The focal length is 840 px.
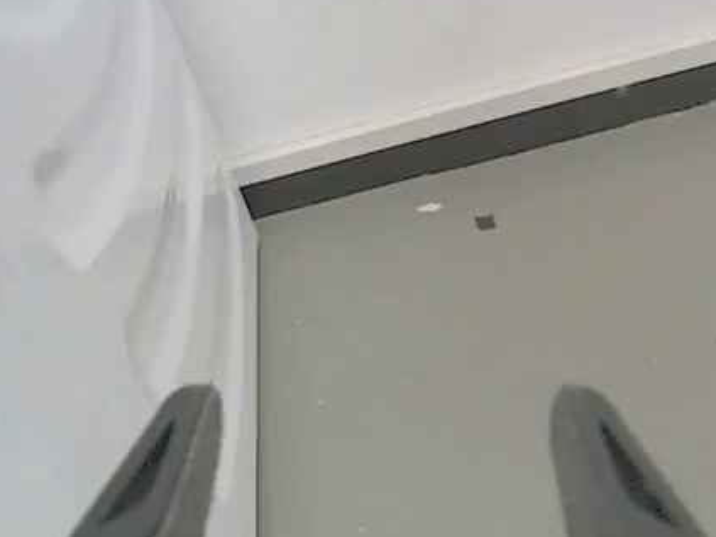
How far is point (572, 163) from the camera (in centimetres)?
83.6

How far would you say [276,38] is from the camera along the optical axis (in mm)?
780

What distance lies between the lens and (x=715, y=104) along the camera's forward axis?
0.853m

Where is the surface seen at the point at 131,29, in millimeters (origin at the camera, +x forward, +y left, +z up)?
(615, 162, 169)

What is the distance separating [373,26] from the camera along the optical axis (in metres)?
0.780

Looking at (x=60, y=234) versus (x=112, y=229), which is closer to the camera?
(x=60, y=234)

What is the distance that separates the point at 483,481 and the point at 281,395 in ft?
0.647

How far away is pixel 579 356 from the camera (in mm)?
650

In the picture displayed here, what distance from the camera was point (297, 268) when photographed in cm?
82.4

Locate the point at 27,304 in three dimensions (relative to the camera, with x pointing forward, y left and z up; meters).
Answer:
(0.338, 0.134, -0.015)

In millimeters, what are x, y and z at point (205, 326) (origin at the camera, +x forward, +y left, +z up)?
(593, 110, -42)

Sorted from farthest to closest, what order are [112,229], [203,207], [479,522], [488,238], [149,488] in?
[488,238]
[203,207]
[479,522]
[112,229]
[149,488]

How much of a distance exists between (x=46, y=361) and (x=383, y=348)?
39.9 cm

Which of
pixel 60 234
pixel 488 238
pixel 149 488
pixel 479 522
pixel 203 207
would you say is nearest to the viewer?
pixel 149 488

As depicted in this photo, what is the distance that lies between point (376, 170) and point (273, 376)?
10.42 inches

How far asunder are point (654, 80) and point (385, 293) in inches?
13.34

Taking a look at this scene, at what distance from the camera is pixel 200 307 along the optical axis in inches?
23.19

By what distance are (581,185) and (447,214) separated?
0.130 metres

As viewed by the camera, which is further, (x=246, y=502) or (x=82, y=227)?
(x=246, y=502)

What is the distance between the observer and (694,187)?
30.22 inches

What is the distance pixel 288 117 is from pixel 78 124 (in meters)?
0.388

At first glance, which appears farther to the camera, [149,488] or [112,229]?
[112,229]

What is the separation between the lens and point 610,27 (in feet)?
2.611
